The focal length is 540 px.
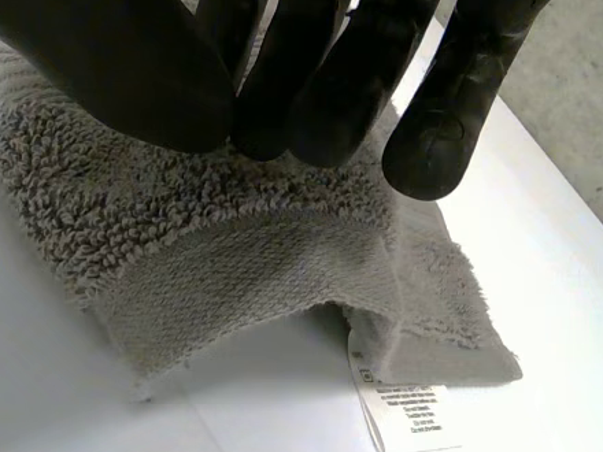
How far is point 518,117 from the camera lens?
589 millimetres

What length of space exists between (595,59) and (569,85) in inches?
1.26

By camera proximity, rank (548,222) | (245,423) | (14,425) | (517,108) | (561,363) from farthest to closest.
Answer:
1. (517,108)
2. (548,222)
3. (561,363)
4. (245,423)
5. (14,425)

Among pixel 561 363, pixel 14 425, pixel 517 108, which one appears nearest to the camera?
pixel 14 425

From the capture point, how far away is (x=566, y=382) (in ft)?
0.955

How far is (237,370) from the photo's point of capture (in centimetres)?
15.2

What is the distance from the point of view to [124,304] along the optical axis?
12.7cm

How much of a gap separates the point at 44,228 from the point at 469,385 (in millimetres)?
176

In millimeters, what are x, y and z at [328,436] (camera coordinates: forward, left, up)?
(162, -8, -62)

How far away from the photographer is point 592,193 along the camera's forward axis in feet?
1.900

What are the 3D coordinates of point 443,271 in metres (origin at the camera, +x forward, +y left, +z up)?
(0.240, -0.061, -0.020)

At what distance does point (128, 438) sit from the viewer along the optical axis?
0.397ft

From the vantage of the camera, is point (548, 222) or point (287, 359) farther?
point (548, 222)

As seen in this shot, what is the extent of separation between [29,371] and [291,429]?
0.073m

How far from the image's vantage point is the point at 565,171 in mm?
584

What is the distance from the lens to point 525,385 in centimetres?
26.0

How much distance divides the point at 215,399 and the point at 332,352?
52mm

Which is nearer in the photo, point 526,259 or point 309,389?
point 309,389

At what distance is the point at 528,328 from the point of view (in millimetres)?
296

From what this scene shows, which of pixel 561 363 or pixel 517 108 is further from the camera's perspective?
pixel 517 108

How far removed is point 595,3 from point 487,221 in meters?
0.320

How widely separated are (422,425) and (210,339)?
10.3 cm

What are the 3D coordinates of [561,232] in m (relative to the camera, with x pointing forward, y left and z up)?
(0.451, -0.207, -0.005)
